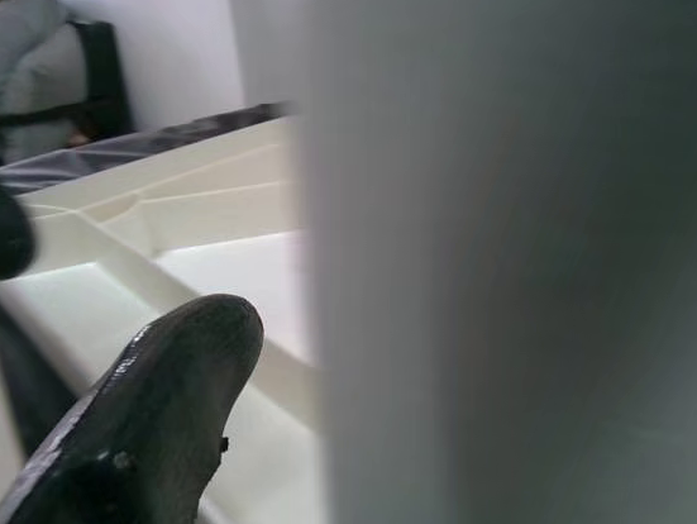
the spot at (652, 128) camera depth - 10.0 centimeters
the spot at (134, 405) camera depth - 6.8 centimeters
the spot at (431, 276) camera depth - 12.7 centimeters
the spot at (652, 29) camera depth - 9.7 centimeters
